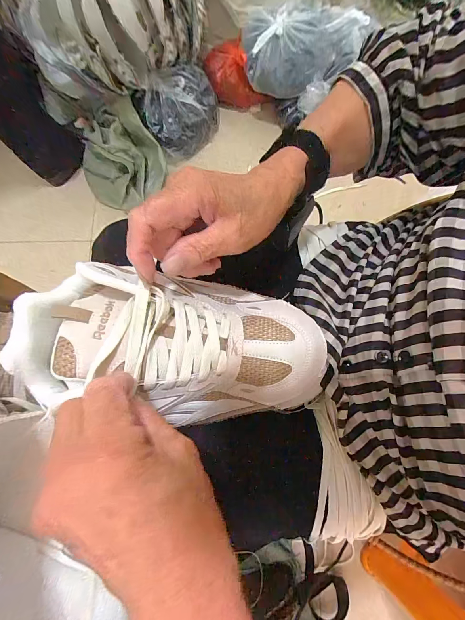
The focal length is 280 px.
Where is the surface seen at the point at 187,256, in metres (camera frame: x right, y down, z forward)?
(-0.029, -0.034, 0.212)

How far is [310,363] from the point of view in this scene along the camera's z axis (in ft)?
0.76

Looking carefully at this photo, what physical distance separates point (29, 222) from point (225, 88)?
697mm

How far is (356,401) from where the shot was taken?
24.5 centimetres

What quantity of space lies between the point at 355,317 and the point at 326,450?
0.14m

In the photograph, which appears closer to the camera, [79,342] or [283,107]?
[79,342]

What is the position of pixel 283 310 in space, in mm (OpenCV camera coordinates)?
(50, 4, 259)

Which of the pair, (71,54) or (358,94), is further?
(71,54)

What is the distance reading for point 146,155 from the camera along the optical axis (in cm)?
92.0

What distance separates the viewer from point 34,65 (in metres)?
0.93

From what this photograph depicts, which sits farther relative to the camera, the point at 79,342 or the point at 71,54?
the point at 71,54

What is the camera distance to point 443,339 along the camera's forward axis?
0.533 ft

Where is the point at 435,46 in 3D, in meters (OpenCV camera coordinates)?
(0.160, -0.200, 0.230)

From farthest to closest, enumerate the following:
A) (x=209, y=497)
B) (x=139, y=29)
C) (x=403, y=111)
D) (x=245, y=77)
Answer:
(x=245, y=77), (x=139, y=29), (x=403, y=111), (x=209, y=497)

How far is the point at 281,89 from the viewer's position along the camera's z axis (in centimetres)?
87.0

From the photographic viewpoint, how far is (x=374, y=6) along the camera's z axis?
0.97 metres

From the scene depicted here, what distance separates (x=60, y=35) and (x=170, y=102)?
25.2 cm

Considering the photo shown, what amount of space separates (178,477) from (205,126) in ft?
3.31

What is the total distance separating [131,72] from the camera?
0.80 m

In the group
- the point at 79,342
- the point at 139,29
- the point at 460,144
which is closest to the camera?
the point at 79,342

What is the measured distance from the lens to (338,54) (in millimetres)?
814

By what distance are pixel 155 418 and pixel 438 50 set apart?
1.105ft

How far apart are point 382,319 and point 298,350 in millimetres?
85
